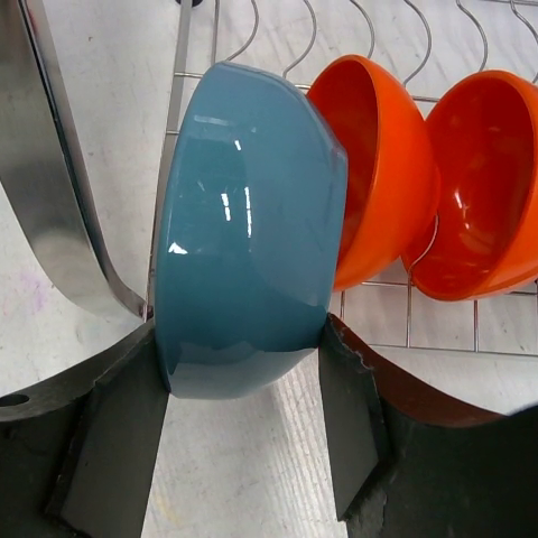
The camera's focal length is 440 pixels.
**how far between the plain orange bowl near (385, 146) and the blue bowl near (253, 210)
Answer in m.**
The distance is about 0.079 m.

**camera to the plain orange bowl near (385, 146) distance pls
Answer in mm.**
Estimated at 160 mm.

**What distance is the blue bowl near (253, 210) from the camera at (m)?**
Estimated at 0.104 m.

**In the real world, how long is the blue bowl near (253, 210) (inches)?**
It comes to about 3.7 in.

